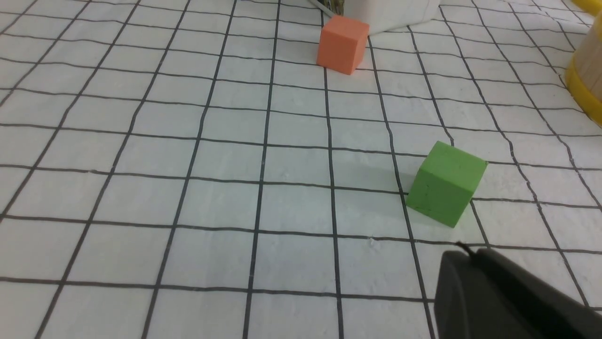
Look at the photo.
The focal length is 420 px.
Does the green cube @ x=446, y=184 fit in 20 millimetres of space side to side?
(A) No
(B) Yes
A
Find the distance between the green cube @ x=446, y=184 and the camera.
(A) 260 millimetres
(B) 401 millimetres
A
